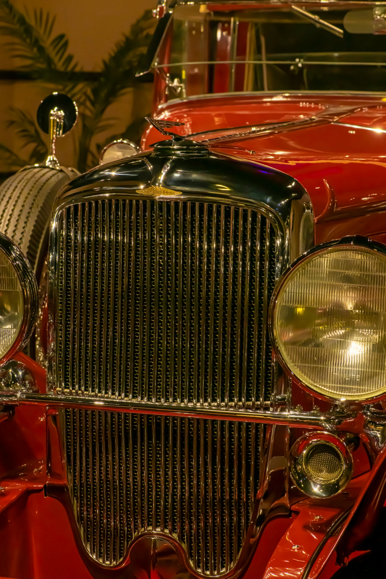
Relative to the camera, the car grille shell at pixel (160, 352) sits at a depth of 1.99m.
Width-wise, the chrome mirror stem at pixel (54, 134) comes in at 0.04m.
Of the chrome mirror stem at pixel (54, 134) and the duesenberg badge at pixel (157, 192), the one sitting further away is the chrome mirror stem.
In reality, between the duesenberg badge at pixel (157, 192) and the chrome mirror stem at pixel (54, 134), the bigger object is the chrome mirror stem.
